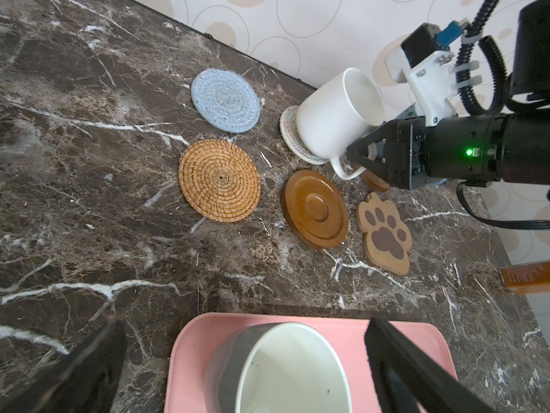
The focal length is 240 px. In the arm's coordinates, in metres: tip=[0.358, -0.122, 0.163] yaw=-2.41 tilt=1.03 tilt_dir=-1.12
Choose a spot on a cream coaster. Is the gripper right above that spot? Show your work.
Cream coaster: at (291, 135)
Spot straight below the gripper: (169, 338)
Offset right in the picture ≈ 0.146 m
Offset up in the picture ≈ 0.259 m
Picture right, in the arm's axes = (cos(yaw), sin(yaw)) = (cos(-2.41), sin(-2.41)) = (-0.744, -0.668)
Picture up, in the arm's axes = (-sin(yaw), cos(yaw)) = (0.668, -0.744)
Move = offset right × picture right + offset up × picture up = 0.146 × (-0.744, -0.668) + 0.259 × (0.668, -0.744) = (0.064, -0.290) m
New position = tip + move = (0.358, -0.122) + (0.064, -0.290) = (0.422, -0.412) m
Length of the move = √(0.064² + (-0.290)²) = 0.297 m
Lined up (within 0.02 m)? 0.297 ≥ 0.02, so no
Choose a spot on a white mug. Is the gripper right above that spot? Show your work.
White mug: at (334, 116)
Spot straight below the gripper: (169, 338)
Offset right in the picture ≈ 0.155 m
Offset up in the picture ≈ 0.231 m
Picture right, in the arm's axes = (cos(yaw), sin(yaw)) = (cos(-2.41), sin(-2.41)) = (-0.744, -0.668)
Picture up, in the arm's axes = (-sin(yaw), cos(yaw)) = (0.668, -0.744)
Move = offset right × picture right + offset up × picture up = 0.155 × (-0.744, -0.668) + 0.231 × (0.668, -0.744) = (0.039, -0.275) m
New position = tip + move = (0.358, -0.122) + (0.039, -0.275) = (0.397, -0.397) m
Length of the move = √(0.039² + (-0.275)²) = 0.278 m
Lined up (within 0.02 m)? 0.278 ≥ 0.02, so no
